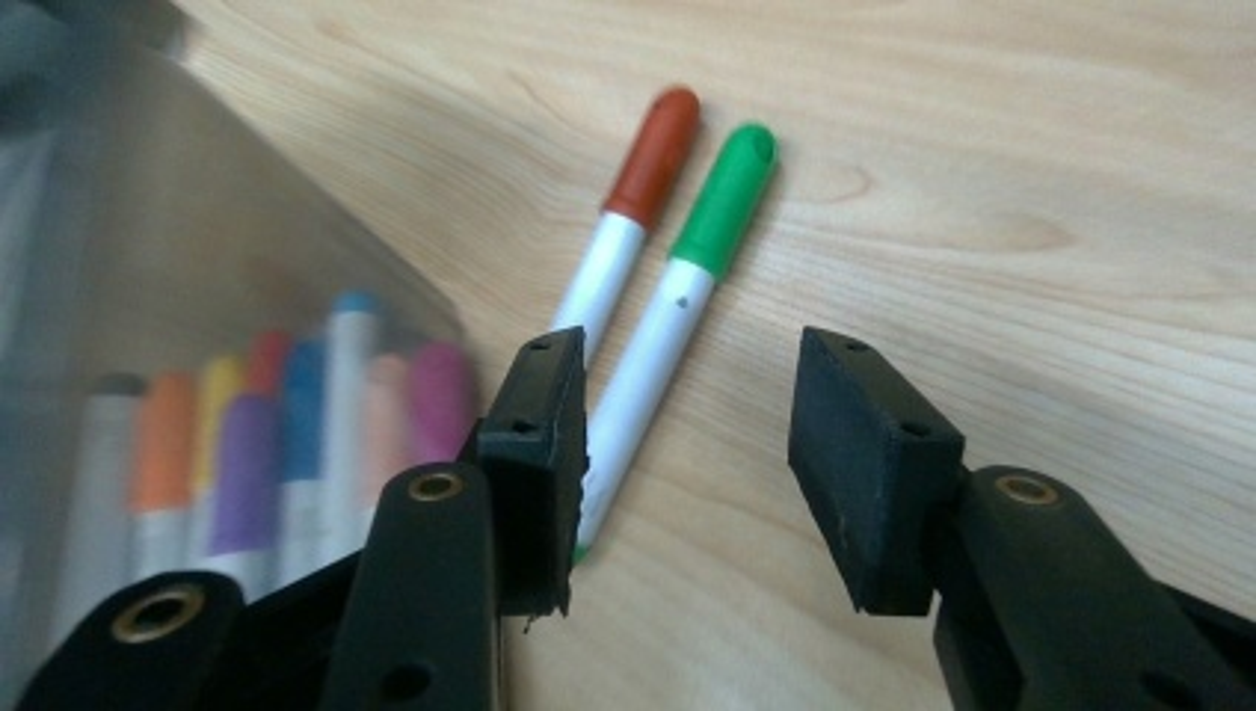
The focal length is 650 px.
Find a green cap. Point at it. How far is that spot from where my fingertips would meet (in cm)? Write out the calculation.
Where the fingertips would meet: at (677, 392), depth ≈ 11.2 cm
Green cap: at (709, 241), depth ≈ 17.9 cm
Ahead = object depth - fingertip depth = 17.9 - 11.2 = 6.7 cm
Right of the fingertips ≈ 1.4 cm
Down from the fingertips ≈ -3.8 cm
Distance = √(ahead² + right² + down²) = √(6.7² + 1.4² + (-3.8)²) = 7.8 cm
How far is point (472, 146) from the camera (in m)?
0.237
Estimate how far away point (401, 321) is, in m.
0.209
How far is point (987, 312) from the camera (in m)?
0.161
